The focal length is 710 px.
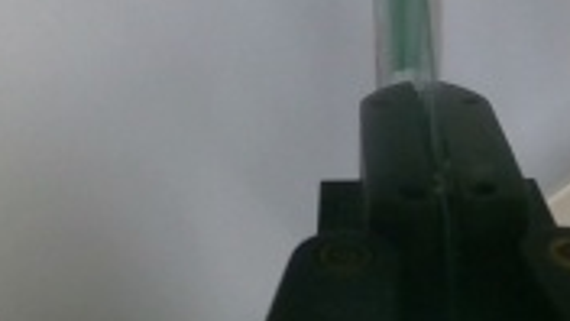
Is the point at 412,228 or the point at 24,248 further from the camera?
the point at 24,248

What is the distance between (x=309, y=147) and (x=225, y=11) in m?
0.084

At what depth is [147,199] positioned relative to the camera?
389mm

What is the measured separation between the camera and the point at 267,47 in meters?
0.366

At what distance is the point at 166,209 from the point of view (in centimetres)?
38.7

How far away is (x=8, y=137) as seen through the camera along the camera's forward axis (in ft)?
1.324

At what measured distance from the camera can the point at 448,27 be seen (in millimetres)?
346

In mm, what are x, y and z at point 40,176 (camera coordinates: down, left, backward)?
(8, 132, -402)

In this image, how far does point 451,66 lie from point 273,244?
0.429 feet

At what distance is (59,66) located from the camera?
392mm

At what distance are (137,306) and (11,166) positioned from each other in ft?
0.340

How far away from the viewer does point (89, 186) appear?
396 mm

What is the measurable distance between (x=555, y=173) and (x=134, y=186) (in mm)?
220

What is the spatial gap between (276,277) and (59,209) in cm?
12.5

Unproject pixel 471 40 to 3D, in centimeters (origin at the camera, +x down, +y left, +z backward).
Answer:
(-6.0, -9.4, -34.4)

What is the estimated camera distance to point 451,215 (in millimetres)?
81

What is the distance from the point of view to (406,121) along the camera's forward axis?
0.105 metres

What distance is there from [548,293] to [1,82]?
38.4 cm

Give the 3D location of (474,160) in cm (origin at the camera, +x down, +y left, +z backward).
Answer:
(0.0, -2.4, -8.9)

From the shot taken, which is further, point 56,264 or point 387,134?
point 56,264

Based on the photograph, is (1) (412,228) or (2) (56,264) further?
(2) (56,264)
